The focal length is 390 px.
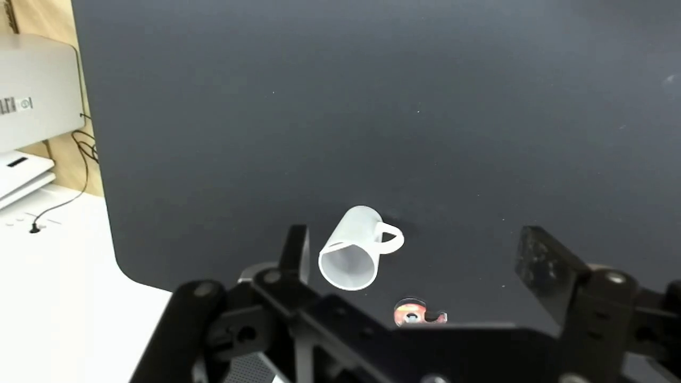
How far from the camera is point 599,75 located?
1.644 feet

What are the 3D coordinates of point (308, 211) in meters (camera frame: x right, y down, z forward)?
(-0.061, 0.032, 0.687)

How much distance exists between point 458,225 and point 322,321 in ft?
1.887

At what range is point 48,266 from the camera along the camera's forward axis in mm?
1646

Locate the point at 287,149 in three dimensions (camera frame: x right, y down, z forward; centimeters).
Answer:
(-9.2, -7.3, 64.7)

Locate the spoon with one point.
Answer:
(340, 247)

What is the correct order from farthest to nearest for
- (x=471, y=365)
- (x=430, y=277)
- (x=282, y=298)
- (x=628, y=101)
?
(x=430, y=277), (x=628, y=101), (x=282, y=298), (x=471, y=365)

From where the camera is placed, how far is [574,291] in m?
0.124

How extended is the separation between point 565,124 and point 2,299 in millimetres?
1918

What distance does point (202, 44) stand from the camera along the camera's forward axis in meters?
0.609

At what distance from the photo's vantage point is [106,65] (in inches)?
26.17

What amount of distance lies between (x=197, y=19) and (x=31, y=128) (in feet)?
4.540

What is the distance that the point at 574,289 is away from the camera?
0.123m

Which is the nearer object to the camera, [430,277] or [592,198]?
[592,198]

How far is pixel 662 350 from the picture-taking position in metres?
0.113

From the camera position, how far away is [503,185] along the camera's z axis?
0.588 m

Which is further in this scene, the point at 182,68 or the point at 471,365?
the point at 182,68

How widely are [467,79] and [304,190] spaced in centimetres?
31.1
